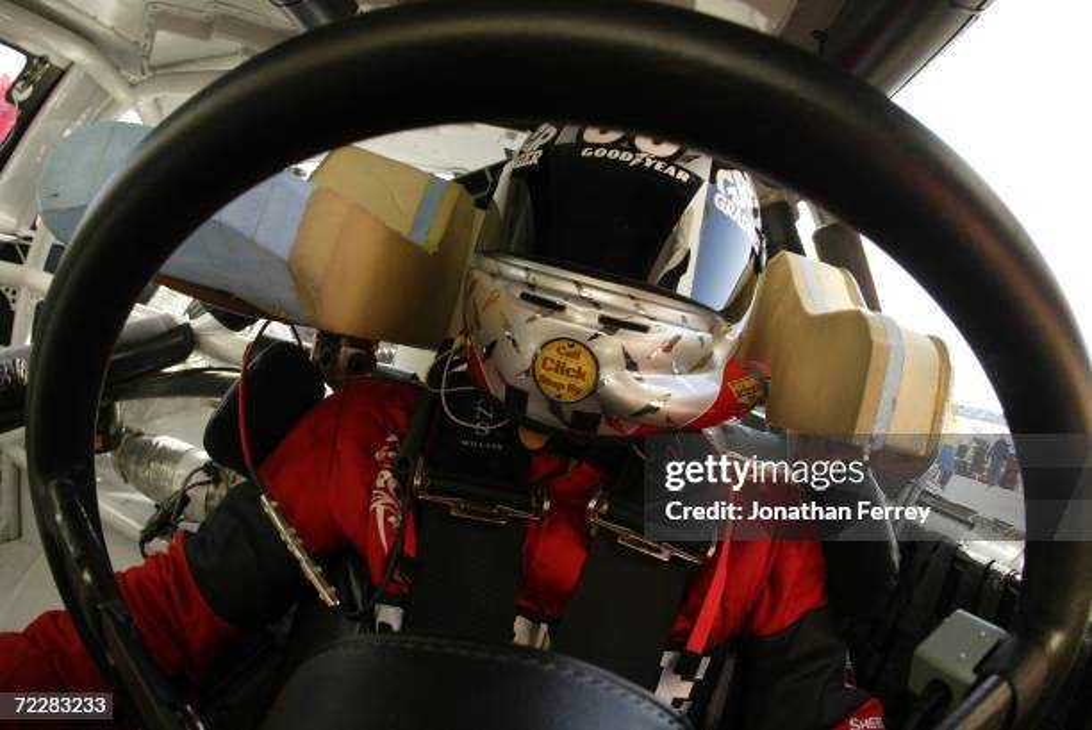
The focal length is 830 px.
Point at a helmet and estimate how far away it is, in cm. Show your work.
Pixel: (614, 286)
Endpoints: (607, 432), (621, 132)
Size in the image = sqrt((621 - 607)^2 + (432 - 132)^2) = 300 px
Actual size ≈ 23.6 cm
Depth = focal length * actual size / size in the image = 830 * 23.6 / 300 = 65.3 cm
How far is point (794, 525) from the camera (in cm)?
70.5
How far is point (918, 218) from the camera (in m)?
0.229
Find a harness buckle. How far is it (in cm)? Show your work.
Pixel: (637, 538)
Endpoints: (587, 511), (703, 563)
Size in the image = sqrt((703 - 587)^2 + (563 - 511)^2) = 127 px
Actual size ≈ 10.1 cm
Depth = focal length * actual size / size in the image = 830 * 10.1 / 127 = 66.0 cm
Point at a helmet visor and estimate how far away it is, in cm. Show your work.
Pixel: (630, 215)
Endpoints: (498, 190), (759, 243)
Size in the image = sqrt((759 - 498)^2 + (243 - 190)^2) = 266 px
Actual size ≈ 21.3 cm
Depth = focal length * actual size / size in the image = 830 * 21.3 / 266 = 66.5 cm
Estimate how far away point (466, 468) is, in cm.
67.8
